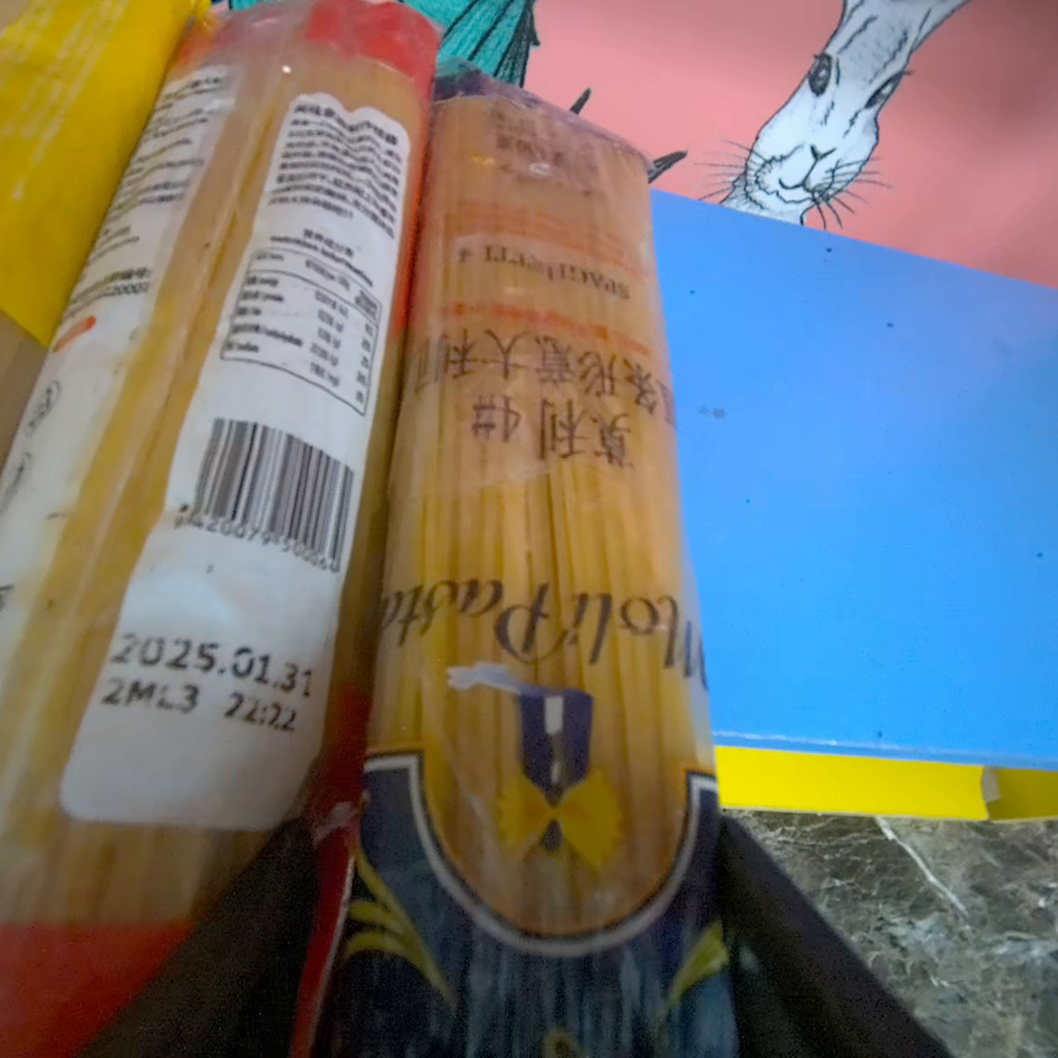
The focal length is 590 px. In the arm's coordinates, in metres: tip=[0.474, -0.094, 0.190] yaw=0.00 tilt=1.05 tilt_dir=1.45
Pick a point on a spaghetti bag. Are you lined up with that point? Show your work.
Spaghetti bag: pixel (534, 920)
Going straight down, the gripper lands at: (499, 854)
Error right in the picture: about 0.000 m
Error up in the picture: about -0.009 m
Picture right, in the arm's axes = (cos(yaw), sin(yaw)) = (cos(0.00), sin(0.00)) = (1.000, 0.000)
Picture up, in the arm's axes = (-sin(yaw), cos(yaw)) = (0.000, 1.000)
Move = error right * picture right + error up * picture up = 0.000 * (1.000, 0.000) + (-0.009) * (0.000, 1.000) = (0.000, -0.009) m
Target = tip + move = (0.474, -0.094) + (0.000, -0.009) = (0.474, -0.103) m
Length of the move = sqrt(0.000^2 + (-0.009)^2) = 0.009 m
Lined up (within 0.02 m)? 0.009 < 0.02, so yes
